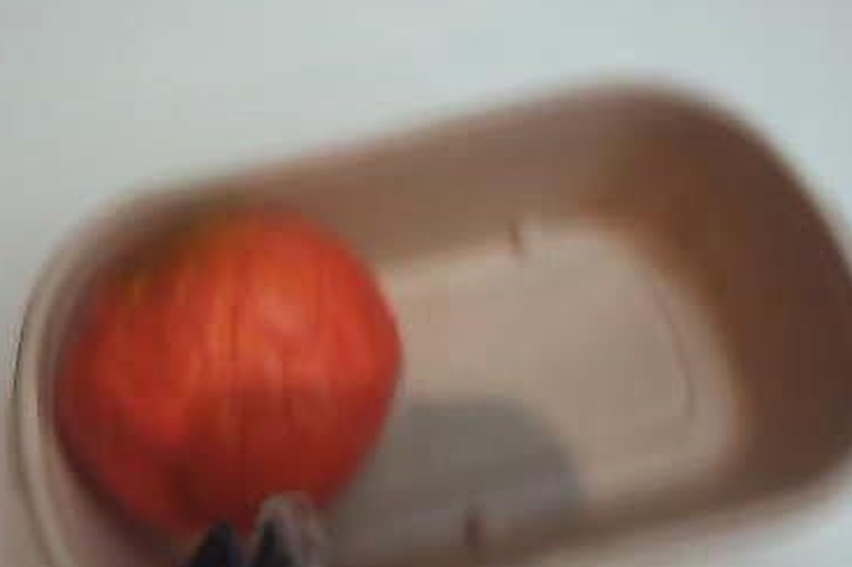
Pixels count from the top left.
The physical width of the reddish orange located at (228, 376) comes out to 7.8 cm.
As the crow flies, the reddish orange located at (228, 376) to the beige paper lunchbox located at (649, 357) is 12.2 cm.
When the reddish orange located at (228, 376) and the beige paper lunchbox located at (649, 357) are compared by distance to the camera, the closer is the reddish orange.
